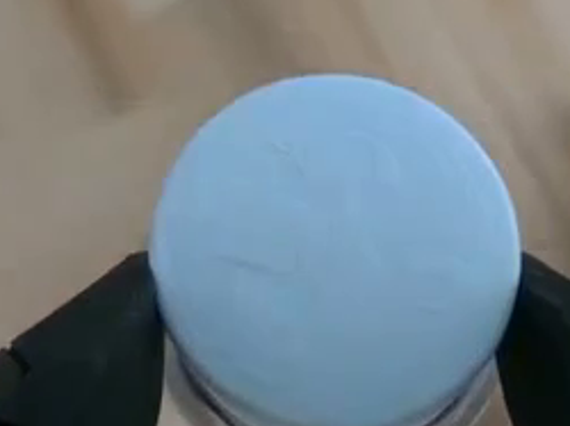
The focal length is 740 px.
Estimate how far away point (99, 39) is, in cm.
25.7
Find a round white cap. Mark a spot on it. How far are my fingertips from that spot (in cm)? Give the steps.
Where the fingertips would meet: at (336, 283), depth ≈ 10.9 cm
Round white cap: at (334, 233), depth ≈ 9.6 cm
Ahead = object depth − fingertip depth = 9.6 − 10.9 = -1.3 cm
Right of the fingertips ≈ -0.2 cm
Down from the fingertips ≈ -0.9 cm
Distance = √(ahead² + right² + down²) = √((-1.3)² + (-0.2)² + (-0.9)²) = 1.6 cm
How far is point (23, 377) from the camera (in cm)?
6.8
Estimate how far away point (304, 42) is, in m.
0.27
